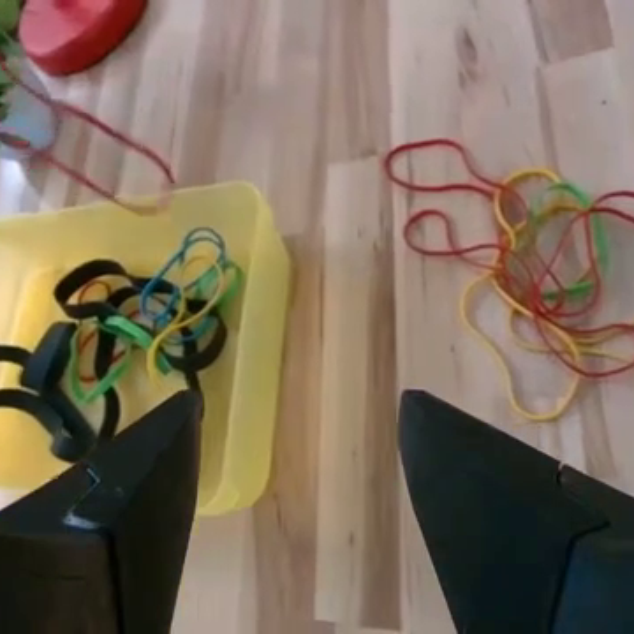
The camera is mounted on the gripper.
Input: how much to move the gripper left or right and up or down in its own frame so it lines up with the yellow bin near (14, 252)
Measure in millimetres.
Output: 206 to the left; 47 down
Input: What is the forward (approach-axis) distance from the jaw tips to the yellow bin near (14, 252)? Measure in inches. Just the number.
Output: 13.6
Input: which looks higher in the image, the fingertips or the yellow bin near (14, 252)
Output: the yellow bin near (14, 252)
